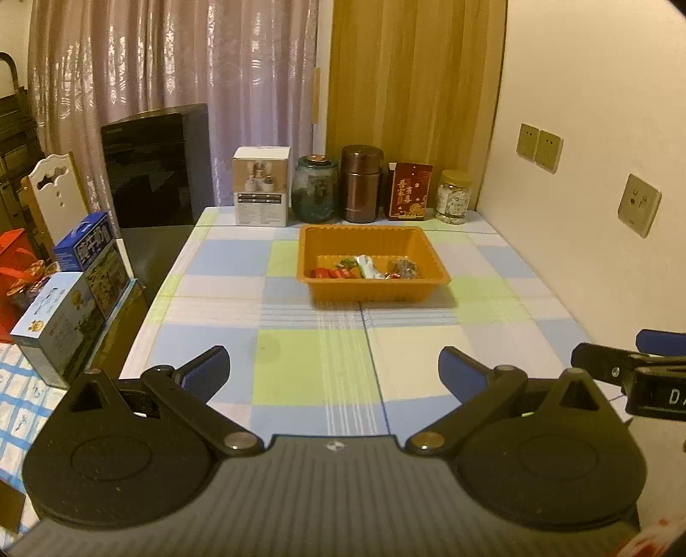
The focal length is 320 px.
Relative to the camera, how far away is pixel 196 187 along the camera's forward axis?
38.18 inches

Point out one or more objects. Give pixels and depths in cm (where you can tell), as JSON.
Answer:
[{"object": "orange tray", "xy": [428, 251], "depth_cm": 63.1}, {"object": "table", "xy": [299, 377], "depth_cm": 43.8}, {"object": "snacks", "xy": [365, 271]}]

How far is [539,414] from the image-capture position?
0.061m

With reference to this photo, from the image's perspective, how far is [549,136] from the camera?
0.589 m

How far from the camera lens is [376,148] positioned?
80.4cm

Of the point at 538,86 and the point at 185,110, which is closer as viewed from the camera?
the point at 538,86

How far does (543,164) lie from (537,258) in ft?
0.777

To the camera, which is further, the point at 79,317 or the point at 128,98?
the point at 128,98

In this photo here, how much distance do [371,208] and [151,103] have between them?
4.437 feet

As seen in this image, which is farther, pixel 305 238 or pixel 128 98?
pixel 128 98

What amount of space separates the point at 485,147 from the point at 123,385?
103.7 centimetres

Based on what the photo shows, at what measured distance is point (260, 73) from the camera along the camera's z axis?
4.458 feet

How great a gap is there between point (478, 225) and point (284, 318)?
671mm

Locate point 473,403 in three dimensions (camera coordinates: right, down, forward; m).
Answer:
(0.036, 0.034, 0.073)

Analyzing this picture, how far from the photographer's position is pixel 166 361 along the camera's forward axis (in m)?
0.430

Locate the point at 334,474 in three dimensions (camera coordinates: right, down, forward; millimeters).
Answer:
(0, 38, 51)

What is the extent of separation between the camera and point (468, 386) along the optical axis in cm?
10.5

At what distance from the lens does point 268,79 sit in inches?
54.15
